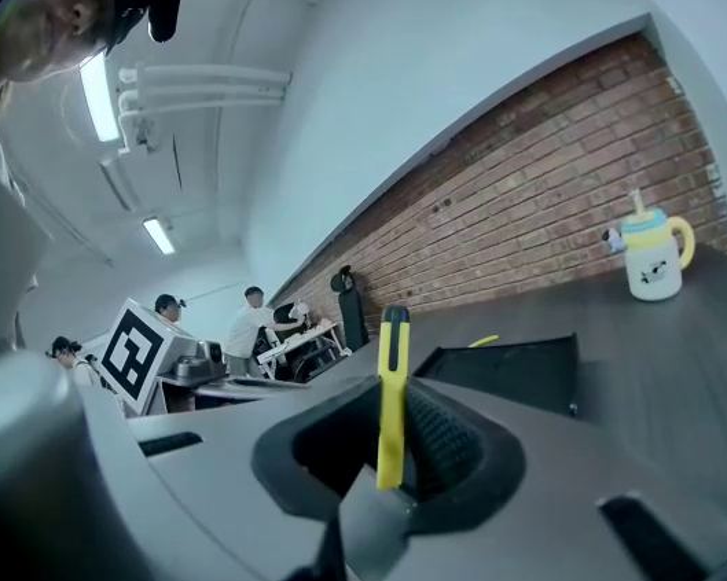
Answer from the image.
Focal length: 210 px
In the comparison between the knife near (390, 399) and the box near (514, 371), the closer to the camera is the knife.
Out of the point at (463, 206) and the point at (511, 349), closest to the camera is the point at (511, 349).
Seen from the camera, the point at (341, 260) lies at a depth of 1632 mm.
